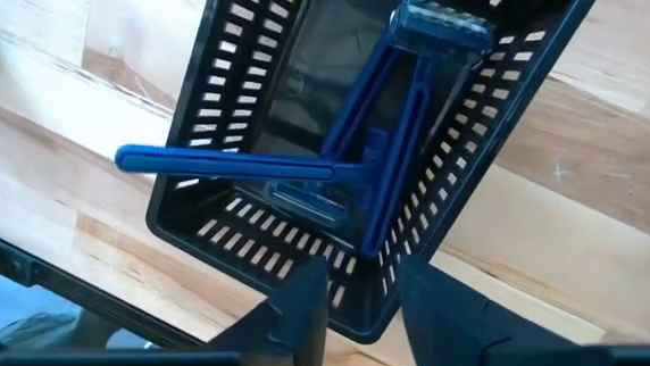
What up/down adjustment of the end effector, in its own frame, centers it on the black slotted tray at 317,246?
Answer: down: 3.1 cm
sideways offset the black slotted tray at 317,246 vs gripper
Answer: left: 1.9 cm
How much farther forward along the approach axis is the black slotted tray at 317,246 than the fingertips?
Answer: 7.4 cm
